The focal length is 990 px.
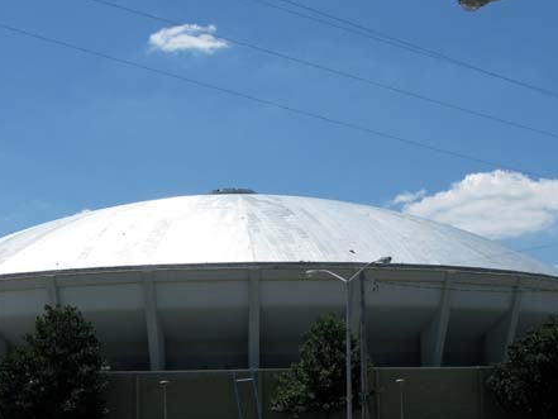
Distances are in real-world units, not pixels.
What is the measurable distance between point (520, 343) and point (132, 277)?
23711 mm

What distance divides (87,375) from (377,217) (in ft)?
86.6

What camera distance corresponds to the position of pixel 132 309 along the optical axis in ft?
191

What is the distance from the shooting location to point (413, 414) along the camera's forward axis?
192 ft

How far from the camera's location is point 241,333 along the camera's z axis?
6057cm

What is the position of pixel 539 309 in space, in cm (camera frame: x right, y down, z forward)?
(1769, 683, 6851)

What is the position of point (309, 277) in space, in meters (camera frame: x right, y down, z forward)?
(1.73, 3.93, 57.04)

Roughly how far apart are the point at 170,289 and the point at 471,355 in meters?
23.5

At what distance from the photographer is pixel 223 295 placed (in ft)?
188

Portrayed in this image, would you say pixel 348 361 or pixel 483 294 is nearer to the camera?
pixel 348 361

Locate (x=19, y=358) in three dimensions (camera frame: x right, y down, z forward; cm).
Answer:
(-1431, 824, 5377)

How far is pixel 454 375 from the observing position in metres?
60.5

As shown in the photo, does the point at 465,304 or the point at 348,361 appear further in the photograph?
the point at 465,304

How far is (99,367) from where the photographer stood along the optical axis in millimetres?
54306

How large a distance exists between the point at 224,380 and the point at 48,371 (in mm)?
9677

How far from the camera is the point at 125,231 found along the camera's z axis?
209 ft

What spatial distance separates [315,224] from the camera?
65207 mm

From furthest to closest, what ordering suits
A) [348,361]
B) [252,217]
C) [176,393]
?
[252,217], [176,393], [348,361]

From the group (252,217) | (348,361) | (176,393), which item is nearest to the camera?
(348,361)

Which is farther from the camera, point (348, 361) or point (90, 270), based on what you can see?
point (90, 270)

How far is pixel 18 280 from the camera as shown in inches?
2308

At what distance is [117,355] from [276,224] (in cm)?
1317

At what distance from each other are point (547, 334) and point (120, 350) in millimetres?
26094
